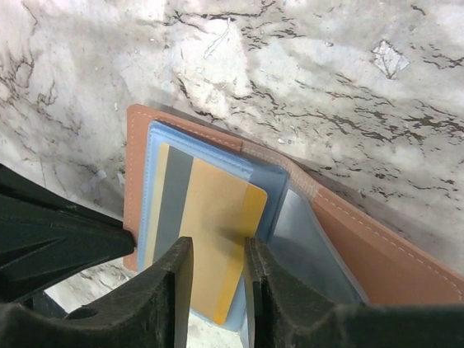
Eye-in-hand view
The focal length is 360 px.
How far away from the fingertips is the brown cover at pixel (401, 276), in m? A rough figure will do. 0.07
